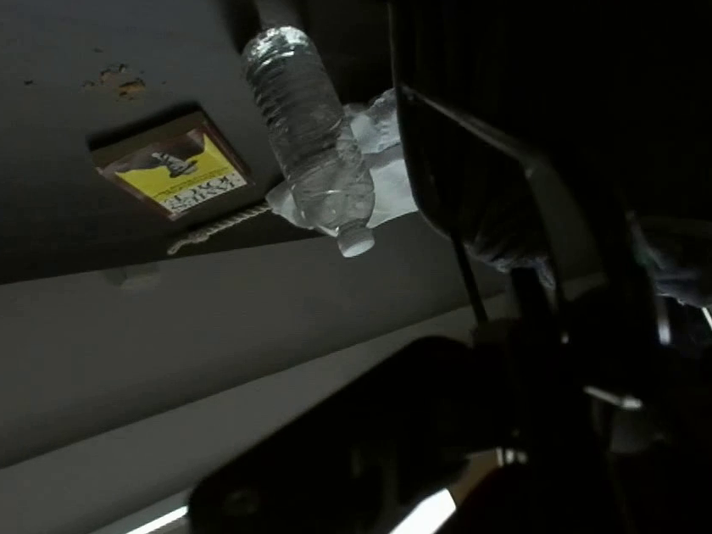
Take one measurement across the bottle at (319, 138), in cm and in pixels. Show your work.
True size ≈ 6.5 cm
Endpoints: (276, 157), (350, 126)
Size in pixels = √((350 - 276)² + (157 - 126)²) = 80 px
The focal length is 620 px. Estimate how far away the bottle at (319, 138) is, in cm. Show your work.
Depth = focal length × true size / size in pixels = 620 × 6.5 / 80 = 50.4 cm
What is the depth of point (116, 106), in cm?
50.6
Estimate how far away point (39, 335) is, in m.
1.040
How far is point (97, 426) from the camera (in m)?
1.026
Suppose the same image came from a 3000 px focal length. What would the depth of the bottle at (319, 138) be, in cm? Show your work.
Depth = focal length × true size / size in pixels = 3000 × 6.5 / 80 = 243.8 cm
